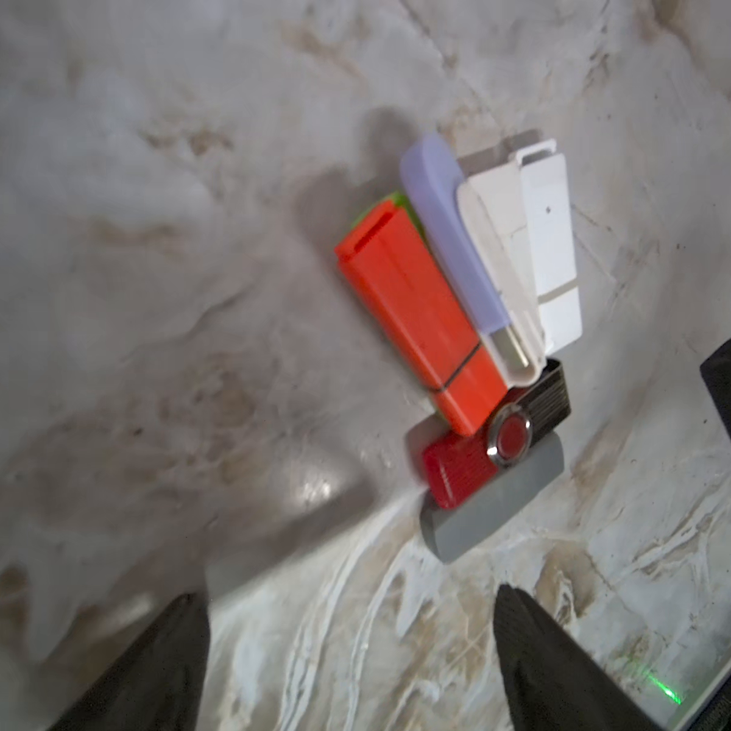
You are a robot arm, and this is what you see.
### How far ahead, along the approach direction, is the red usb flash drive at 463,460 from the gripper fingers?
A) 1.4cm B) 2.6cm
B

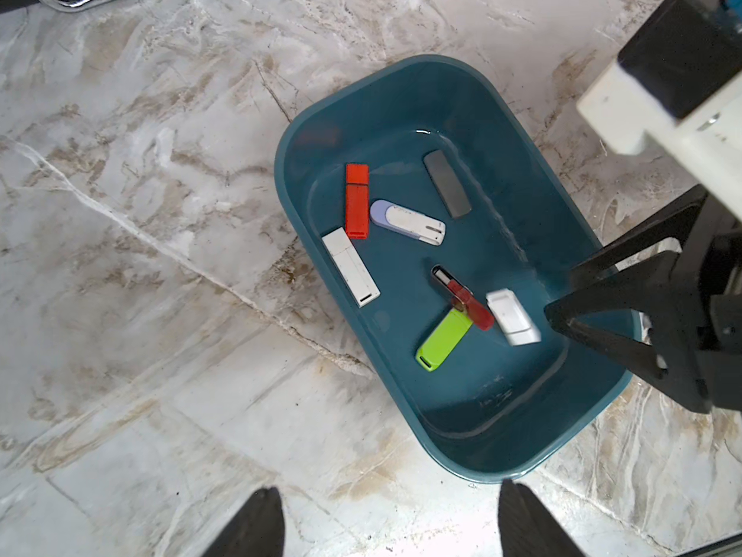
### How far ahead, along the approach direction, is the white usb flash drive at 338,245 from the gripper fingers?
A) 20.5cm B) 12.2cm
A

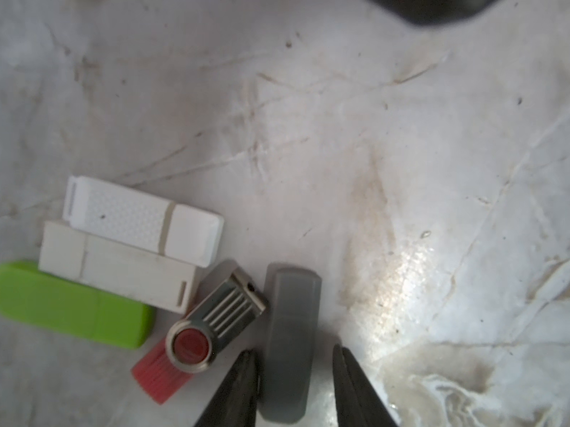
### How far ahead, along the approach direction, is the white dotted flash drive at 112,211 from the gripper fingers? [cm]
0.8cm

